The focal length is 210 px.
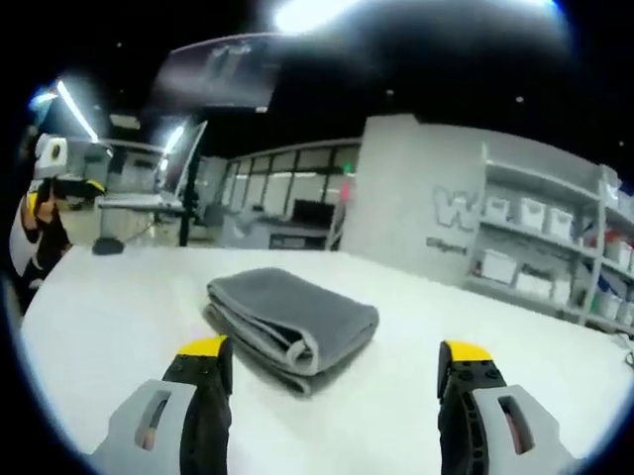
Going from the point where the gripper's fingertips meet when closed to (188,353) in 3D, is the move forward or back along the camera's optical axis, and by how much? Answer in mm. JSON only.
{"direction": "back", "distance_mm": 51}

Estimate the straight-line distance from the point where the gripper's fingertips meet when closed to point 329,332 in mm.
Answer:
63

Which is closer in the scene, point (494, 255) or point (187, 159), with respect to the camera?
point (187, 159)

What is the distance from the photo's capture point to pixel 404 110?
93.25 inches

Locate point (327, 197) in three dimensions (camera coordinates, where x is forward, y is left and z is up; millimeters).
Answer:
(3827, 50, 909)

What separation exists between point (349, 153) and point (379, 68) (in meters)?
1.911

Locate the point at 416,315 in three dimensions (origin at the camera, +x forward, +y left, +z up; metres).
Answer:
(0.411, -0.187, -0.149)

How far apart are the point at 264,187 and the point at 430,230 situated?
3.962 m

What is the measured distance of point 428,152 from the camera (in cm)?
234.9

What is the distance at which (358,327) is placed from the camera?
0.215 metres

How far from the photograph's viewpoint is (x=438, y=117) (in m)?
2.171

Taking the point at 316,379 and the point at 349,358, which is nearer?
the point at 316,379

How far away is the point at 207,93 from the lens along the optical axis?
0.441 m

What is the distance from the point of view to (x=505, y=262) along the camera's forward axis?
151.9 centimetres

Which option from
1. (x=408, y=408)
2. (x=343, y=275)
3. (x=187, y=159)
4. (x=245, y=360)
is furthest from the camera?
(x=343, y=275)

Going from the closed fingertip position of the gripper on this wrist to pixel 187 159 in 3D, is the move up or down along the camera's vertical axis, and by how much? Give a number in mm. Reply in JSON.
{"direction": "up", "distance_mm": 290}

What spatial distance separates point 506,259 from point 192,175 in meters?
2.419

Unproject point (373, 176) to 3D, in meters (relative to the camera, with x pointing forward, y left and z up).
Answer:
(2.631, -0.579, 0.923)

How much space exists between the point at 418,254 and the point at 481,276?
0.894m

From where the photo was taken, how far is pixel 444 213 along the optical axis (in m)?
2.265

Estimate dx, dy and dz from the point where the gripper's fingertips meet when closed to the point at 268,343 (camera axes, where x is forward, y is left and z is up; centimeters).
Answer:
(4.5, 6.8, -3.4)

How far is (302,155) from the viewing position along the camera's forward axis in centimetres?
421.4

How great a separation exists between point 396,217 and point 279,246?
145.8 cm

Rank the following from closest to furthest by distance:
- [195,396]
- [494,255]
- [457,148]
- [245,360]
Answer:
[195,396] < [245,360] < [494,255] < [457,148]

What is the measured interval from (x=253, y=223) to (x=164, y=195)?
172.8cm

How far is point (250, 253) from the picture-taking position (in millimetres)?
648
